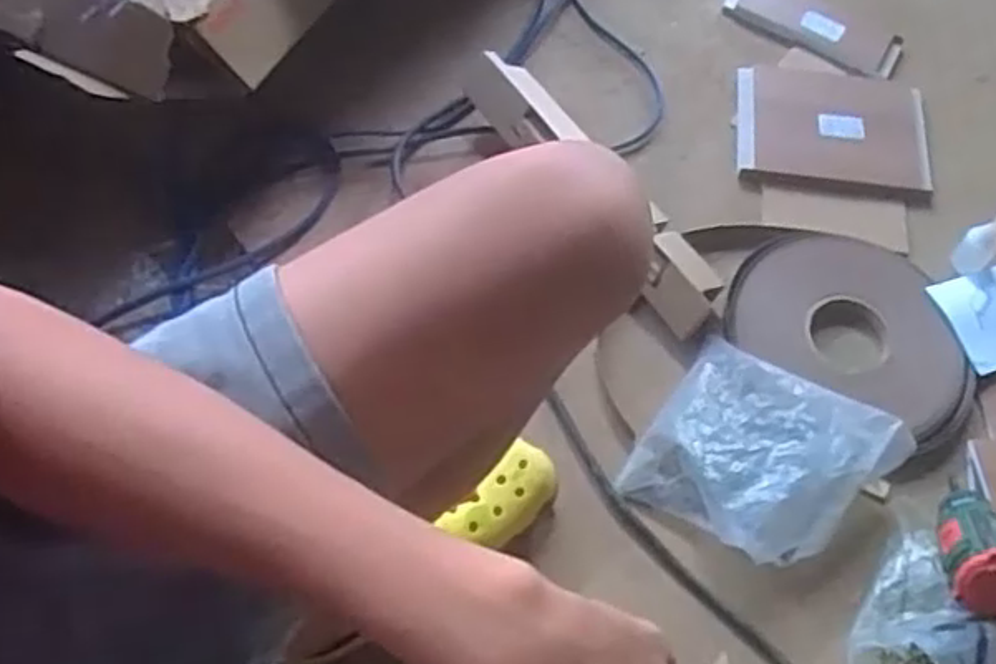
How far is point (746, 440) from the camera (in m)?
0.841
